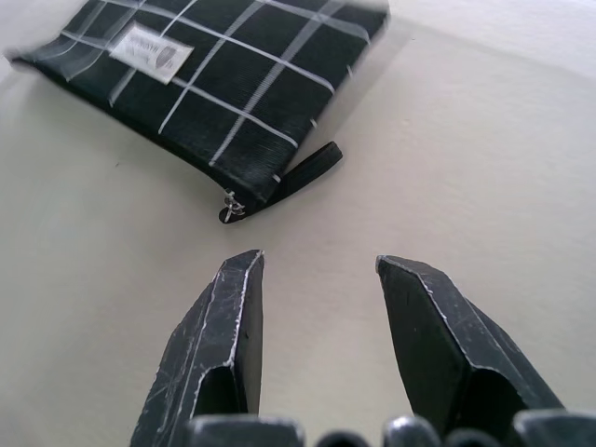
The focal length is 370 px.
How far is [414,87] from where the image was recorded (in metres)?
0.191

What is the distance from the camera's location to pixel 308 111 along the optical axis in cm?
18.3

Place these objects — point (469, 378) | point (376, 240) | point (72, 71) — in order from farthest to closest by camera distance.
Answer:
point (72, 71) → point (376, 240) → point (469, 378)

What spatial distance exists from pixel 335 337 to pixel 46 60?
0.848 ft

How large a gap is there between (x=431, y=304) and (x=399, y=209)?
0.107 m

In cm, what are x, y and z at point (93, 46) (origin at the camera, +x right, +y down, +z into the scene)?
(-12.9, -11.5, 23.5)

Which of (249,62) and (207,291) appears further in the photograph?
(249,62)

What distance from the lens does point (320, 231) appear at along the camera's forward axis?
0.577ft

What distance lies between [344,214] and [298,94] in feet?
0.216

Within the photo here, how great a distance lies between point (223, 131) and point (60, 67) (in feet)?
0.451

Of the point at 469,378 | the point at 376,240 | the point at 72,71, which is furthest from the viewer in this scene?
the point at 72,71

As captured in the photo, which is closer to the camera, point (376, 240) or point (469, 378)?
point (469, 378)

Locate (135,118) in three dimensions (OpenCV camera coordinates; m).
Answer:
(-0.087, -0.058, 0.201)

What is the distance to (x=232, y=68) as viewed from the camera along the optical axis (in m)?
0.198

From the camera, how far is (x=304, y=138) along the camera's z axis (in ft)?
0.591

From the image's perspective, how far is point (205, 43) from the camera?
0.209 metres

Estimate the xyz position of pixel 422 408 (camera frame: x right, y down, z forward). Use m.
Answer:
(0.024, 0.035, 0.069)

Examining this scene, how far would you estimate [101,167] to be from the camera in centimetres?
21.9

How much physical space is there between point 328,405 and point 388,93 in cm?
15.3

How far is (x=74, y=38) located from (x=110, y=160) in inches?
3.97

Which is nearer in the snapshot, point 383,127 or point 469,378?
point 469,378

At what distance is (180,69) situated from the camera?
20.6 centimetres

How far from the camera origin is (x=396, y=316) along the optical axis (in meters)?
0.084
